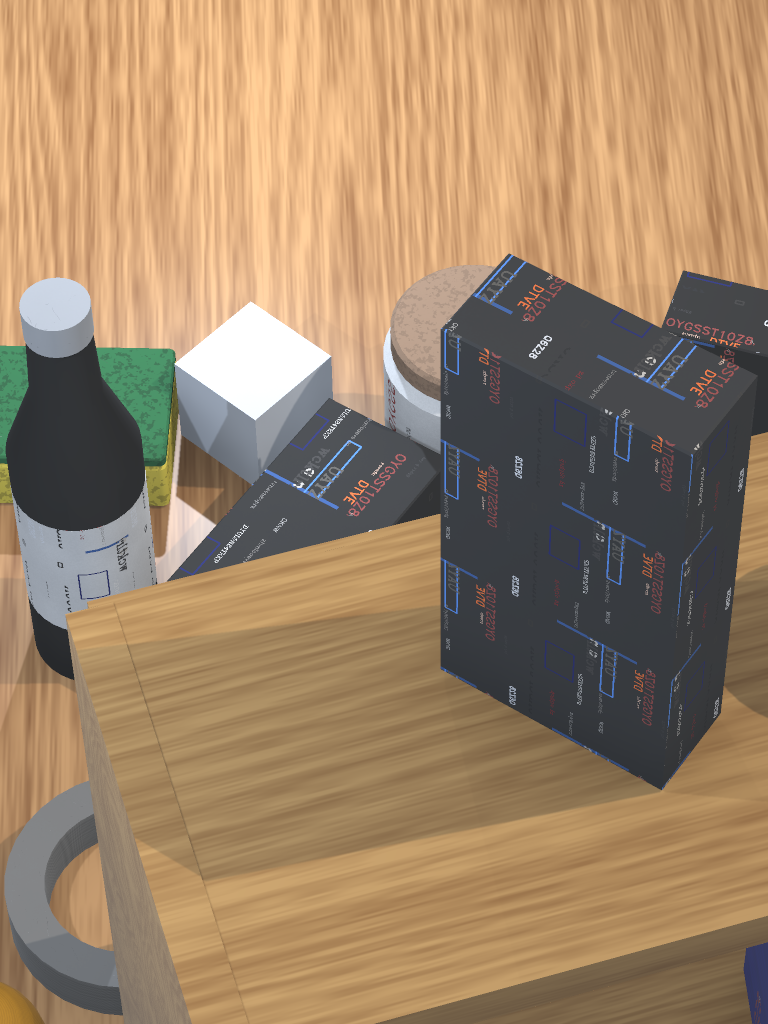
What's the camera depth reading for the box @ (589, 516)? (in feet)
3.6

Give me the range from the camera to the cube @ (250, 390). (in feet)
5.4

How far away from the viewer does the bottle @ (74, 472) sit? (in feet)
4.9

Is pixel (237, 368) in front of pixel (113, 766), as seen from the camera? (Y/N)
N

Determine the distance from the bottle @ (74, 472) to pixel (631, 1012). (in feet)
1.1

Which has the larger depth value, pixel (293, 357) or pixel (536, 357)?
pixel (293, 357)

